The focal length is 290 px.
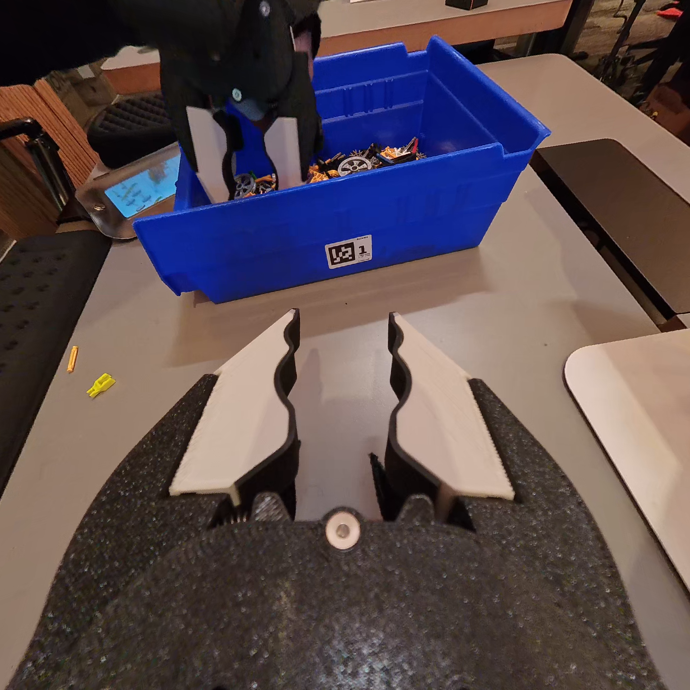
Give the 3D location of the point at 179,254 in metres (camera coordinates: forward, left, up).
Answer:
(0.212, 0.121, 0.066)

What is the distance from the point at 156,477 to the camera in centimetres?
6.4

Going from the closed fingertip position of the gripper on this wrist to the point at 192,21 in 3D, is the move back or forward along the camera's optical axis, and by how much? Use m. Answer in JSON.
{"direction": "back", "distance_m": 0.044}

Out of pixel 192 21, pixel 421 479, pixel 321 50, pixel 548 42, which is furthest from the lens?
pixel 548 42

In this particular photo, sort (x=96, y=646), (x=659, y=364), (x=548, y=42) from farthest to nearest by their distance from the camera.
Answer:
(x=548, y=42) → (x=659, y=364) → (x=96, y=646)

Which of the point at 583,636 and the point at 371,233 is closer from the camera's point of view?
the point at 583,636

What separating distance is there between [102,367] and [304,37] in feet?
0.97

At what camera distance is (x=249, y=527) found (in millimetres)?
52

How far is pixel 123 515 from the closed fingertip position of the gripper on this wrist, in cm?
11.6

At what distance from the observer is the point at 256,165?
35.2 cm

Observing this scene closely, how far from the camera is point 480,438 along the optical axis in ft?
0.24

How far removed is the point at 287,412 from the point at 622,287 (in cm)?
31.2

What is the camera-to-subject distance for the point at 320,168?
0.35 metres

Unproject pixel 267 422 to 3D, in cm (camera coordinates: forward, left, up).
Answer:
(7.7, 2.1, -2.1)

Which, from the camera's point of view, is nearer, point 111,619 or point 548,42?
point 111,619

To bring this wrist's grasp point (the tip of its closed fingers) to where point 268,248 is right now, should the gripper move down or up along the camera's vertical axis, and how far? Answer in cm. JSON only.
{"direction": "up", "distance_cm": 6.1}

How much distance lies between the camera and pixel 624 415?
0.19 metres

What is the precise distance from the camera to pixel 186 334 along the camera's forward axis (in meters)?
0.26

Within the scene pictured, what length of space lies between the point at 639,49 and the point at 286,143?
343.5 cm

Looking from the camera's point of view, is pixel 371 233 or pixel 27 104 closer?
pixel 371 233

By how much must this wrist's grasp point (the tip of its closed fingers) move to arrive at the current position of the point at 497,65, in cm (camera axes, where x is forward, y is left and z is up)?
(33.2, -25.6, 45.3)

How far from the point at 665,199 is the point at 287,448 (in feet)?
1.46

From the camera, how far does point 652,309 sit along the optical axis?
247 mm

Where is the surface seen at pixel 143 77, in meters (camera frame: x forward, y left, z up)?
(0.470, 0.327, 0.435)

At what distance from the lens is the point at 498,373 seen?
220mm

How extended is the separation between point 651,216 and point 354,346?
32.3 cm

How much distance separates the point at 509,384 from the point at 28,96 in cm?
81.3
